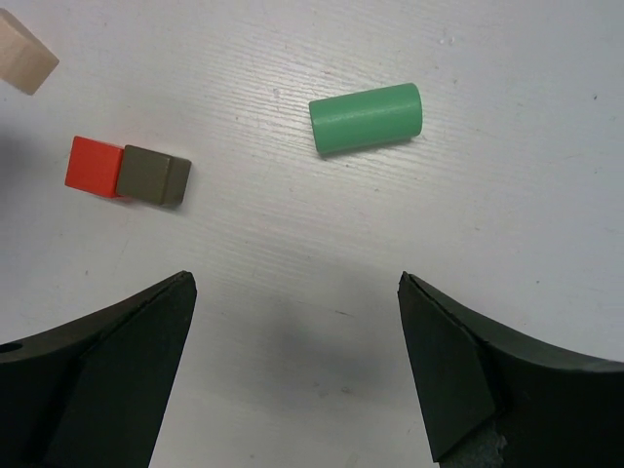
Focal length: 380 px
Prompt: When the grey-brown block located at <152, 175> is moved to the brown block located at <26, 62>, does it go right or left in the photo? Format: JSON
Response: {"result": "left"}

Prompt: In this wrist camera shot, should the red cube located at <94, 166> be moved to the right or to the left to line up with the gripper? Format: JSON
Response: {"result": "right"}

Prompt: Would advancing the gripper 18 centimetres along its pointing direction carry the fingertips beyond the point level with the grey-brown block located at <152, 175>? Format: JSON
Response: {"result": true}

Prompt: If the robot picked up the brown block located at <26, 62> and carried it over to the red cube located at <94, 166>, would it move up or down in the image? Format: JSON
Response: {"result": "down"}

